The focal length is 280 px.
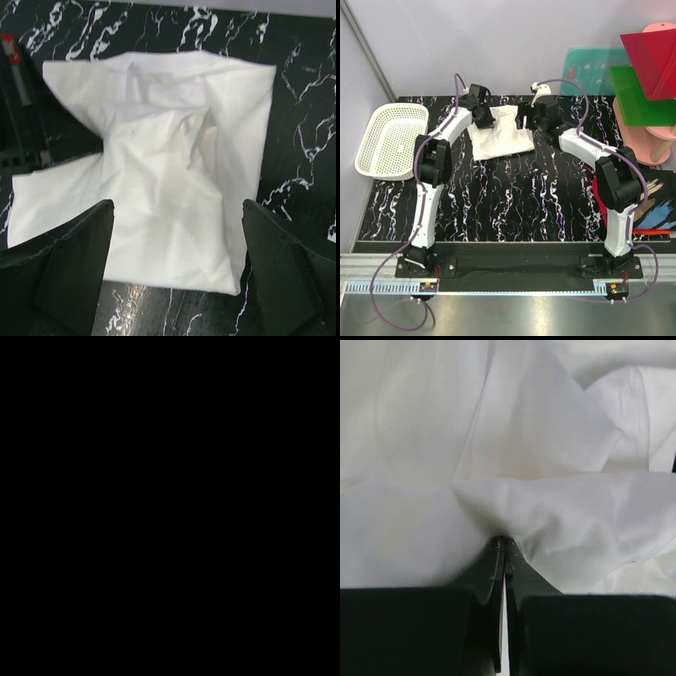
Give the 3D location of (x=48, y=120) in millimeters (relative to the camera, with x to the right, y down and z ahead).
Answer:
(-102, -41, 238)

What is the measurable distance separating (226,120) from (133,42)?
0.18m

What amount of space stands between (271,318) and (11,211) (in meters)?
0.32

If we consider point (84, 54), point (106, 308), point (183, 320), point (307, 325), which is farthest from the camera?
point (84, 54)

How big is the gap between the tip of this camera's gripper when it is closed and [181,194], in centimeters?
9.5

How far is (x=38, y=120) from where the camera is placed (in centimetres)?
21.4

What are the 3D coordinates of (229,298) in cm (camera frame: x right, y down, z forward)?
(5.9, 12.7, 26.1)

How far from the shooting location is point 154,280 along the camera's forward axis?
0.25m

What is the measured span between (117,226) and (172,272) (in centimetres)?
6.5

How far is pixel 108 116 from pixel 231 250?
0.18m

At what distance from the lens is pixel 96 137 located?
0.926 feet

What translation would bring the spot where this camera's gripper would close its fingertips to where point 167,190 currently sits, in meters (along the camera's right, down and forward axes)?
(-0.005, -0.001, 0.097)

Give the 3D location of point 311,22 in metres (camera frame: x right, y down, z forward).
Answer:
(0.170, -0.172, 0.316)

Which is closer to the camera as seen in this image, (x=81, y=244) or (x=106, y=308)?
(x=81, y=244)

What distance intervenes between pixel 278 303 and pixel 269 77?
258mm

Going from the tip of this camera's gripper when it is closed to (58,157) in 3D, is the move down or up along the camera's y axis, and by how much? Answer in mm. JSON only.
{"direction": "up", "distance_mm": 30}

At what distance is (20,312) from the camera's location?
0.07 metres

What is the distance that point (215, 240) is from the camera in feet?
0.76

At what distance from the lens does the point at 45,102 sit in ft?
0.77

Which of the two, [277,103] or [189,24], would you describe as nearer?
[277,103]

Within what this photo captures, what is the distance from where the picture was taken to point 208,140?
26.3cm

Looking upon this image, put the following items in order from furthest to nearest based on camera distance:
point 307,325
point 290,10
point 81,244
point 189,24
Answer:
point 189,24
point 290,10
point 81,244
point 307,325

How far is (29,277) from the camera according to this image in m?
0.07

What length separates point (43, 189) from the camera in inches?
12.57

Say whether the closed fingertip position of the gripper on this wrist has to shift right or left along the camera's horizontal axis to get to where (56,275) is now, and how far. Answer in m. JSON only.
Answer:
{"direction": "left", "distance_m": 0.038}

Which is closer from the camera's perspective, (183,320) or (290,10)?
(183,320)

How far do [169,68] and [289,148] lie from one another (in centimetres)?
16.7
